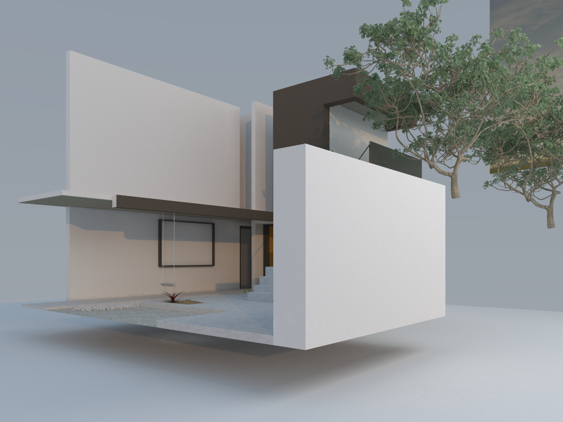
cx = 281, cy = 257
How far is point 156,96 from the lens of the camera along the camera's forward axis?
13063mm

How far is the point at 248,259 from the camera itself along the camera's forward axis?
15.9 metres

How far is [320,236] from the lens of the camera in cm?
578

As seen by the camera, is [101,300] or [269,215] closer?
[101,300]

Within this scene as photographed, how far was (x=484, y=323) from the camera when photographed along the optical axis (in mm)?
12538

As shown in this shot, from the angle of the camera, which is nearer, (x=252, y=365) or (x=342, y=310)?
(x=342, y=310)

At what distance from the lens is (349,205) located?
628cm

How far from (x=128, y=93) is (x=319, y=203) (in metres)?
8.70

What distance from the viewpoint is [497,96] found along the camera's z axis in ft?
31.2

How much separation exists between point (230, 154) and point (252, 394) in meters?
10.5

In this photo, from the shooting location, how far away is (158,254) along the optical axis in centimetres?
1309

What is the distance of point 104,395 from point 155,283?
723 centimetres

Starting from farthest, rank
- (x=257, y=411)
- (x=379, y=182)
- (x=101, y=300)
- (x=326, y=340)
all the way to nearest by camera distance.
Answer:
(x=101, y=300)
(x=379, y=182)
(x=326, y=340)
(x=257, y=411)

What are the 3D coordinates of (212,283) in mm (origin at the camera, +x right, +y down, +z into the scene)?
(-2076, 811, 14604)

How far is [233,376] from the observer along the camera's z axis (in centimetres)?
691

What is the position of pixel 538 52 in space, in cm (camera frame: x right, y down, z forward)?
(1083, -861, 2045)

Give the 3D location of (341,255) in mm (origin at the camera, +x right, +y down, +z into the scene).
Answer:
(760, -14, 6125)

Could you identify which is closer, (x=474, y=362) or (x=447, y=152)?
(x=474, y=362)

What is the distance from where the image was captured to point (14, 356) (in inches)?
328

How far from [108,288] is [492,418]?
9487 millimetres

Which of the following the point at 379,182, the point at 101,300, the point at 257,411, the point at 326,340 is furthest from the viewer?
the point at 101,300

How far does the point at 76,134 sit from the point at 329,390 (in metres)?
8.75

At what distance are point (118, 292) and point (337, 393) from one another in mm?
7832
